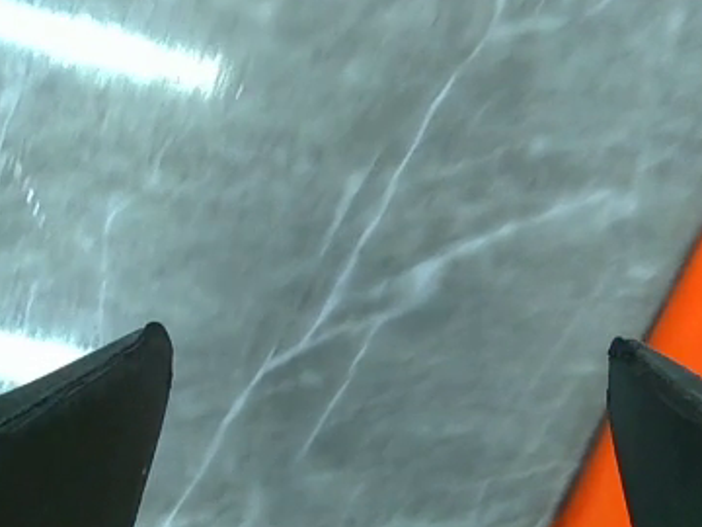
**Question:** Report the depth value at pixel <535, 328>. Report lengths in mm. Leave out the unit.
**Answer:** 296

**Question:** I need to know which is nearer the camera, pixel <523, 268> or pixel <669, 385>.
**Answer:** pixel <669, 385>

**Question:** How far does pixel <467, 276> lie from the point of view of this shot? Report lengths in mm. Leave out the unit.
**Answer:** 288

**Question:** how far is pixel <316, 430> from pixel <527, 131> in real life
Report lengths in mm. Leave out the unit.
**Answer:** 137

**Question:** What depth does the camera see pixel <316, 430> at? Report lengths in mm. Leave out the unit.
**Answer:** 285

